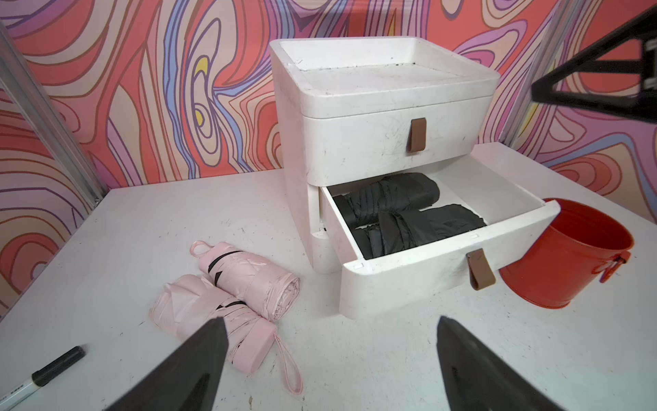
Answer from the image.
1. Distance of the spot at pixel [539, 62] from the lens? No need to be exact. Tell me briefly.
The range from the camera to the spot at pixel [539, 62] is 668 millimetres.
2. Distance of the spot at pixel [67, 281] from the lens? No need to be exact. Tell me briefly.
The range from the camera to the spot at pixel [67, 281] is 354 millimetres.
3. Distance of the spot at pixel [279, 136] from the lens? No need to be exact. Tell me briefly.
The range from the camera to the spot at pixel [279, 136] is 608 millimetres.
